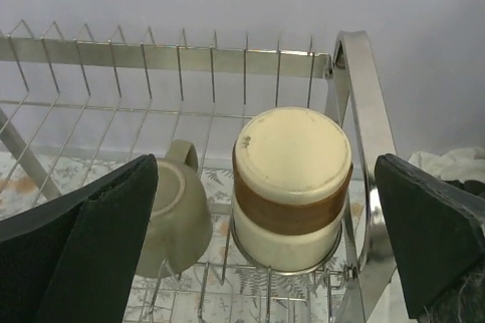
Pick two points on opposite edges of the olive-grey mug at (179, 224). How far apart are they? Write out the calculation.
Actual span ≈ 8.4 cm
Edge pixels: (170, 274), (194, 146)
Span in the image = √((194 - 170)² + (274 - 146)²) = 130 px
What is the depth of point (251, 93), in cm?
63.1
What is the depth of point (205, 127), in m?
0.695
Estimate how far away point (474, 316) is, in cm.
7.9
